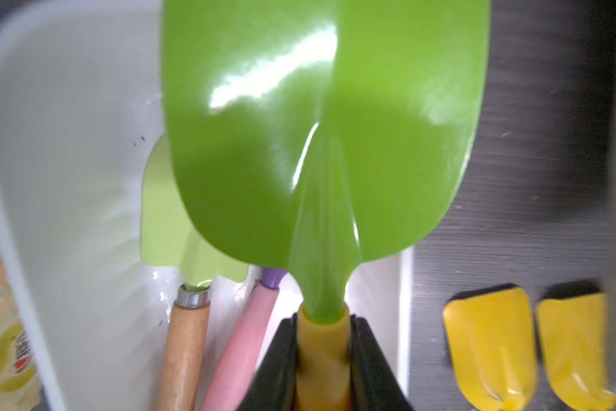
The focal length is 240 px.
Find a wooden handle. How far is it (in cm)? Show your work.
Pixel: (185, 345)
Edges: (163, 360), (200, 366)
Span in pixels = √((200 - 163)² + (366 - 360)²) = 37 px
Real span ≈ 2.2 cm
Depth = focal length × real span / span in pixels = 240 × 2.2 / 37 = 14.3 cm
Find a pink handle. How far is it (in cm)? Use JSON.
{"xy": [235, 355], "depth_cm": 15.4}
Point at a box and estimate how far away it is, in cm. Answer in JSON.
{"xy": [39, 137], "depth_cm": 10.4}
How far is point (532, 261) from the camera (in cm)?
19.1
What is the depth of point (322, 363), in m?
0.072
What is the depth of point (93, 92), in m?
0.113
